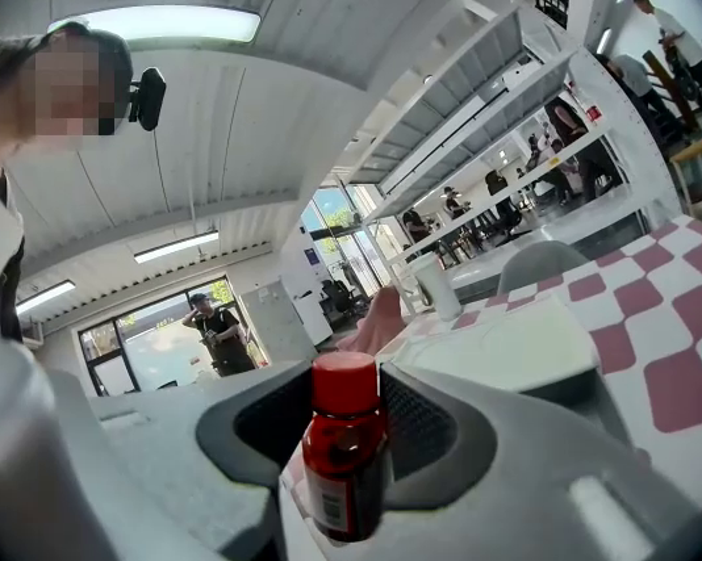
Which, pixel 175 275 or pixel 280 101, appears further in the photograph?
pixel 175 275

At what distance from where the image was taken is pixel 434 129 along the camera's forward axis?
1456 millimetres

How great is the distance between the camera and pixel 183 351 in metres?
3.098

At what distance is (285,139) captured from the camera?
2.005 m

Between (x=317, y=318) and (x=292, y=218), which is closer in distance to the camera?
(x=292, y=218)

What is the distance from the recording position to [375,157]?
1513mm

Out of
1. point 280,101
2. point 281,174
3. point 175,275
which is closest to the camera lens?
point 280,101

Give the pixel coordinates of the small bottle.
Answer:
(346, 460)

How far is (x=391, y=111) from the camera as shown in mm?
5850

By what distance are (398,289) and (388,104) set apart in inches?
299.13

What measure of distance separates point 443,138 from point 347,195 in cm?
615.9

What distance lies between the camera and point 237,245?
3.802 m

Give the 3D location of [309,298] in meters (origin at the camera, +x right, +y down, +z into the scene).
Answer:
(-0.927, 0.417, 4.391)

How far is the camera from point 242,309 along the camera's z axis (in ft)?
12.685

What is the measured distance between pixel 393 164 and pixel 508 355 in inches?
82.58

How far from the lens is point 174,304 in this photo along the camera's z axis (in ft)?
10.764

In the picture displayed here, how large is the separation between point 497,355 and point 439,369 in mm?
70

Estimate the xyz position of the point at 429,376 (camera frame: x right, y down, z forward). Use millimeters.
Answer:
(35, 43, 82)
